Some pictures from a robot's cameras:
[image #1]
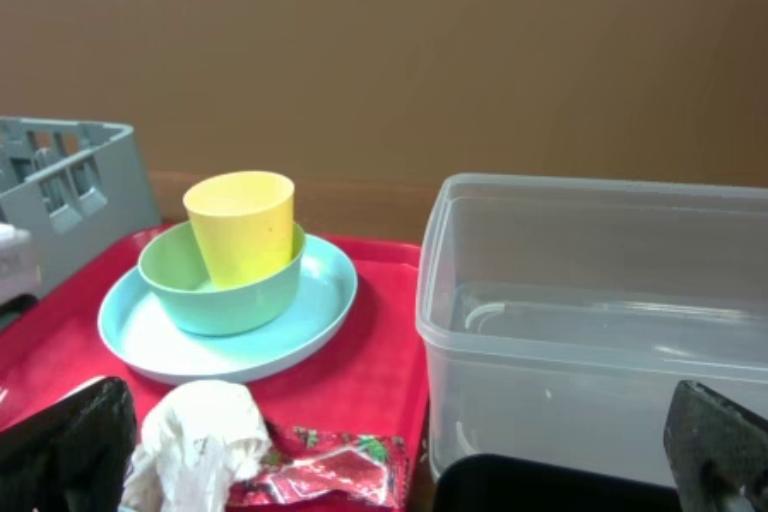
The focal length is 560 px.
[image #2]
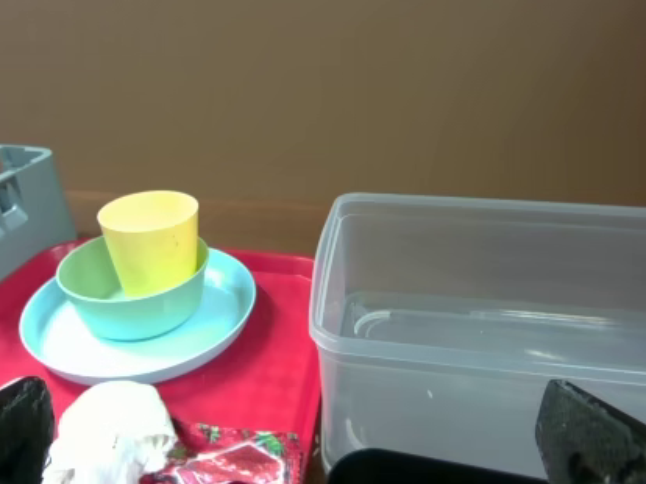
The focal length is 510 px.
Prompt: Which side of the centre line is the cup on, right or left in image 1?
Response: Left

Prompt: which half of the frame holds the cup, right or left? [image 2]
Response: Left

